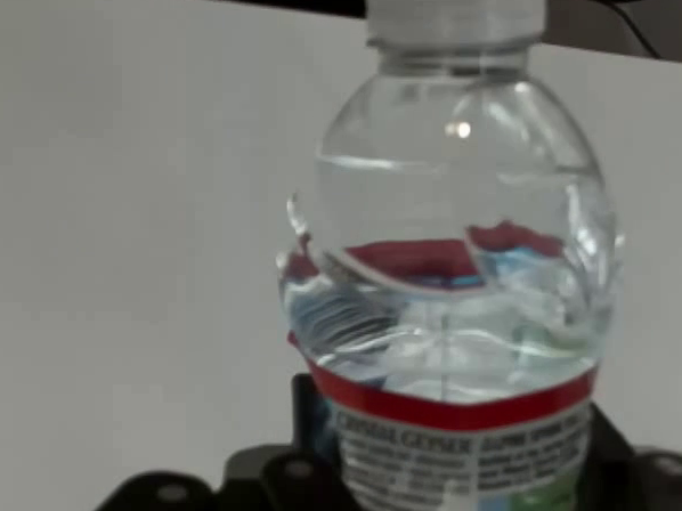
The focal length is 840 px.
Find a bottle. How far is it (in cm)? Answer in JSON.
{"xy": [446, 265], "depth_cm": 12.7}
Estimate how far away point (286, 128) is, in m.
0.308
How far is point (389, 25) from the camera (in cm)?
12.8
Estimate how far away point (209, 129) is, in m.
0.295
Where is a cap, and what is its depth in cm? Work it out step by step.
Location: (446, 0)
Opposite edges: (366, 3), (545, 0)
Size in the image = √((545 − 366)² + (3 − 0)²) = 179 px
Real size ≈ 2.7 cm
Distance = focal length × real size / size in the image = 840 × 2.7 / 179 = 12.7 cm
